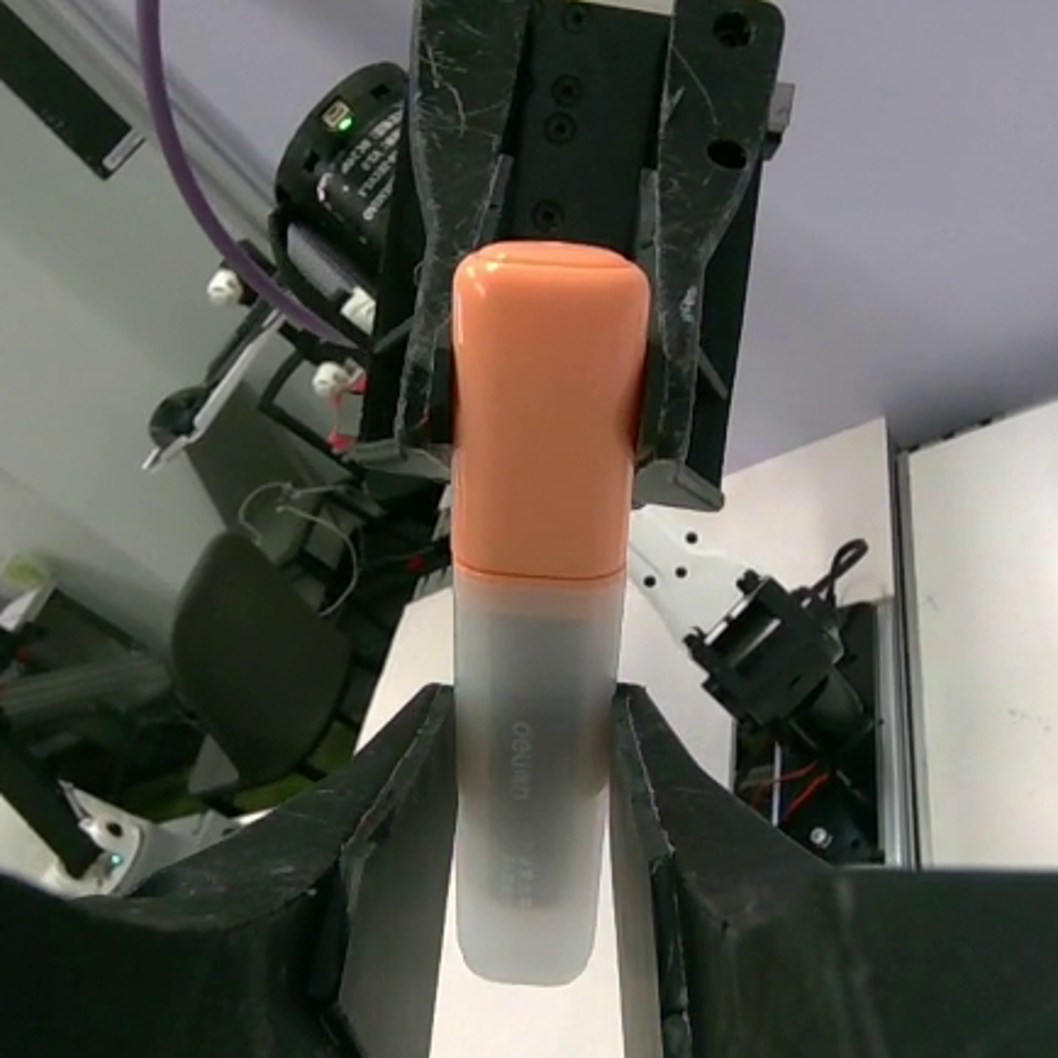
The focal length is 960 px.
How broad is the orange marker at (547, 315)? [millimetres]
roughly 23 millimetres

